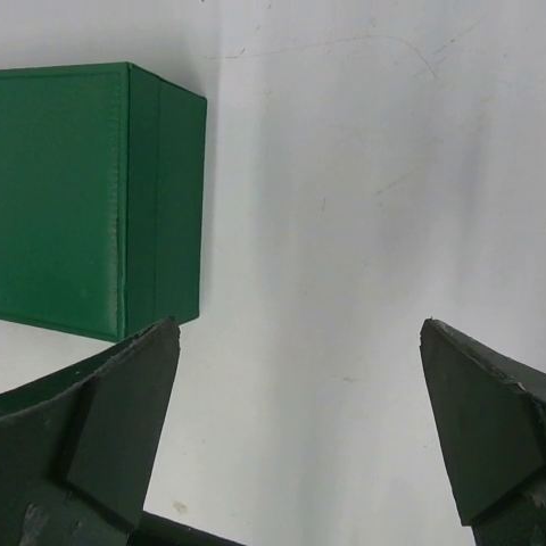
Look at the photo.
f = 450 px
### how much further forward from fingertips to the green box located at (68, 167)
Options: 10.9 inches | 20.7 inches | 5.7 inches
5.7 inches

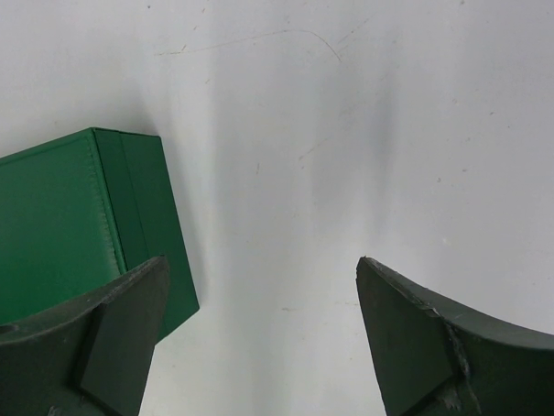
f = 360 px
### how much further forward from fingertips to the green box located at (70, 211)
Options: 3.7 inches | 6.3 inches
3.7 inches

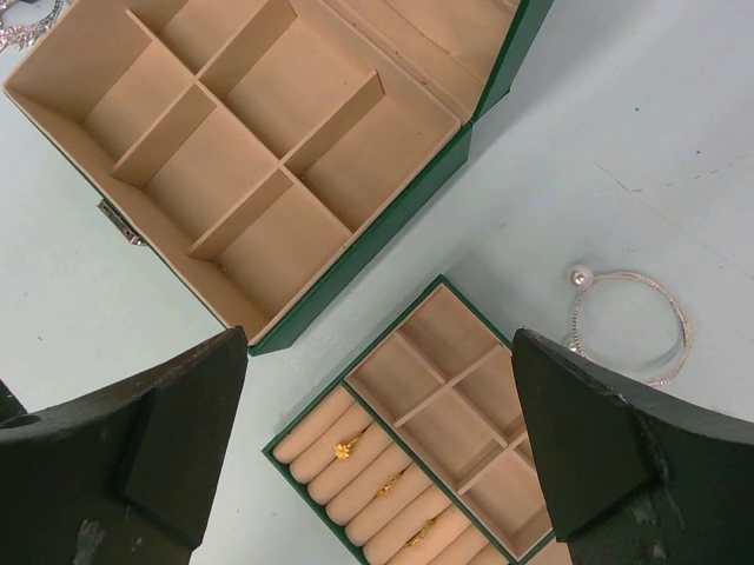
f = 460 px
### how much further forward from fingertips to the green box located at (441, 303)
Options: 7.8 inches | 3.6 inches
3.6 inches

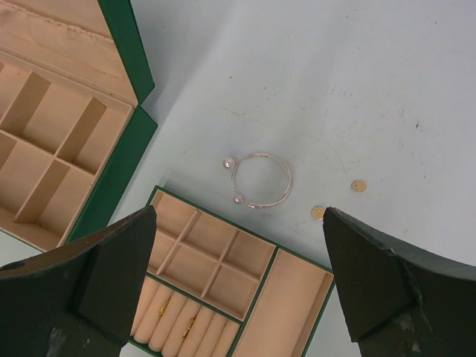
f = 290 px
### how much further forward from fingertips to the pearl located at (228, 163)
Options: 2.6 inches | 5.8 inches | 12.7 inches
5.8 inches

